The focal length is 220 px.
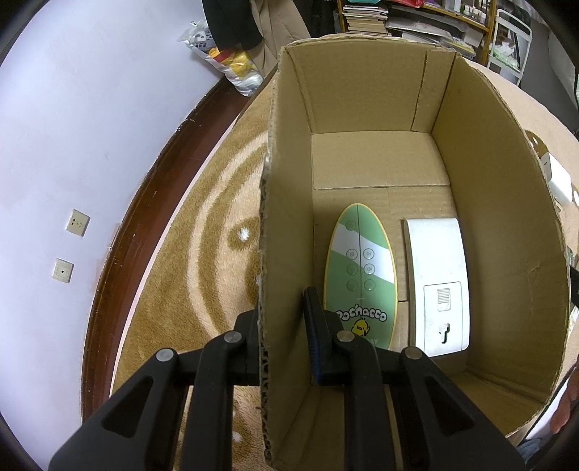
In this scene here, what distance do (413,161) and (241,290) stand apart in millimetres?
201

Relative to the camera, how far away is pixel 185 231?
23.4 cm

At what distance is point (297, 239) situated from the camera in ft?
0.395

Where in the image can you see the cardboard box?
(499,203)

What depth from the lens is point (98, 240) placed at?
67.9cm

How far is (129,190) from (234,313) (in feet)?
2.884

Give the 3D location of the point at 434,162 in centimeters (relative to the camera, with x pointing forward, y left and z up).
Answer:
(17.2, -14.3, 7.2)

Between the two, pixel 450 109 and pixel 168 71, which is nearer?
pixel 450 109

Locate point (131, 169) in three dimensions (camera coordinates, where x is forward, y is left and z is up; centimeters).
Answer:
(73.4, 64.3, 27.8)

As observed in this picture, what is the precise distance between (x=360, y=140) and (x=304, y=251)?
0.134 m

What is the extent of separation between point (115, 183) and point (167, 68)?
529 millimetres

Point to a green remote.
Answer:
(359, 267)

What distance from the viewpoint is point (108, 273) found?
0.746m

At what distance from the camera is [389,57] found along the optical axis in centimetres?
11.4

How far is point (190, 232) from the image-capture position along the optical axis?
0.758 feet

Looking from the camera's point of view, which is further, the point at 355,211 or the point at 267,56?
the point at 267,56

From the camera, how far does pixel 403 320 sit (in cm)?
14.0

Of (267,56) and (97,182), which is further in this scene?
(267,56)

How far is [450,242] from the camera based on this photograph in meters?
0.139
